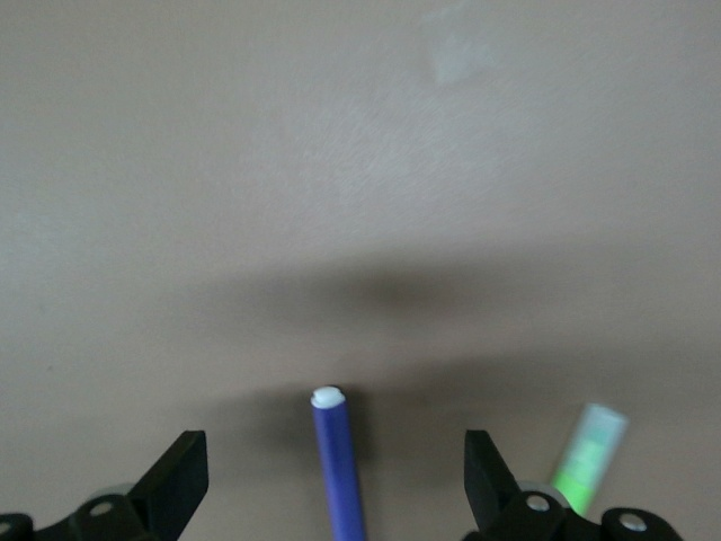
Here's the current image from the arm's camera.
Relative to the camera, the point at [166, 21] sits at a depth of 192 millimetres.
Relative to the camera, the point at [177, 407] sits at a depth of 217 millimetres.
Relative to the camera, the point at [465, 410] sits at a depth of 206 millimetres.
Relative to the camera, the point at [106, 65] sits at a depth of 196 millimetres.
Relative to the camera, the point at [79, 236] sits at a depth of 209 millimetres.
